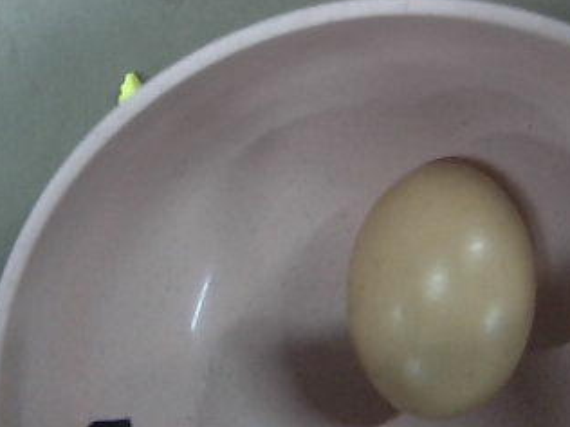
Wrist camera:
width of the egg?
About 0.041 meters

what is distance of the egg to the camera
About 0.174 meters

